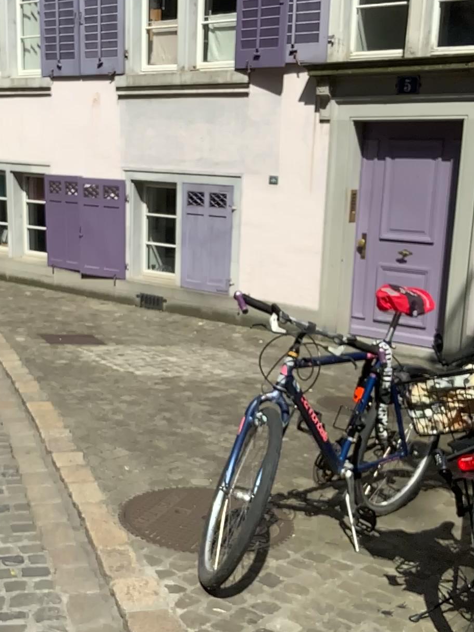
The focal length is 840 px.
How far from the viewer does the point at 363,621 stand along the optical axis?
8.83ft

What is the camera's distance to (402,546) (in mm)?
3317

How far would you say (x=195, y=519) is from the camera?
3.43m

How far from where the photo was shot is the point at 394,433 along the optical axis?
3.33 m

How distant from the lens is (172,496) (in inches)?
144

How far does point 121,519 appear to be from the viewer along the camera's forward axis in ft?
11.1

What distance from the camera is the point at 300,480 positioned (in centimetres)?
387

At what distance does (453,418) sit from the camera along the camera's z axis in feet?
8.27

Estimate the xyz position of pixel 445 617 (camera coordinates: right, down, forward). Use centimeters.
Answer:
(70, 101, 280)

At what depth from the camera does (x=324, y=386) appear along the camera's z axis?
125 inches
